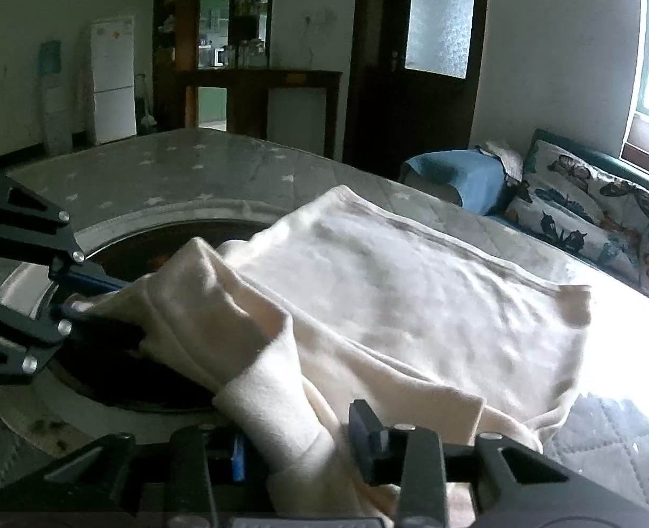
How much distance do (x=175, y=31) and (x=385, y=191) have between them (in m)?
4.206

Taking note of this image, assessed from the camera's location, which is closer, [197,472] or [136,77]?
[197,472]

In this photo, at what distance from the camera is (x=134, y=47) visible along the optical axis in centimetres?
358.3

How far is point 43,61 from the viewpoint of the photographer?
9.437 feet

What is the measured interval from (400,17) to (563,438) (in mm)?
2595

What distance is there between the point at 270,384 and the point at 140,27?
479.2 centimetres

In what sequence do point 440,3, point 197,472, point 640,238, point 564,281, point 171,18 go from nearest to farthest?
point 197,472, point 564,281, point 640,238, point 440,3, point 171,18

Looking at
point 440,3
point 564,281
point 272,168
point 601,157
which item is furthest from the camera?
point 440,3

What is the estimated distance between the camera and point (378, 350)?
0.742ft

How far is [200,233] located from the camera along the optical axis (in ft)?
1.156

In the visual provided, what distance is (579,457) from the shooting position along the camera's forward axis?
0.526 ft

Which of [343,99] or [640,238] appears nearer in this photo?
[640,238]

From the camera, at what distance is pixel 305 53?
2.424m

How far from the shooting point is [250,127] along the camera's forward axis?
9.587ft

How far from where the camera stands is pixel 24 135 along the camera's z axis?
309.8cm

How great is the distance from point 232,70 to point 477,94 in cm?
131.4

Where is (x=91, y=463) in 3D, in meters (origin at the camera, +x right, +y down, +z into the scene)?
(-0.053, 0.044, 0.071)

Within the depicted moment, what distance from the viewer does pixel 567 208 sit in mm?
1297

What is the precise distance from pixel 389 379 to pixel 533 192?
1488 mm

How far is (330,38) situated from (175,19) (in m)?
2.300

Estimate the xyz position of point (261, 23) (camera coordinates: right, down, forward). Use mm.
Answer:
(-494, -2031, 2859)

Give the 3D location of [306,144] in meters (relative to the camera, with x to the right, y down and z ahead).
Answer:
(-0.116, -0.838, 2.699)
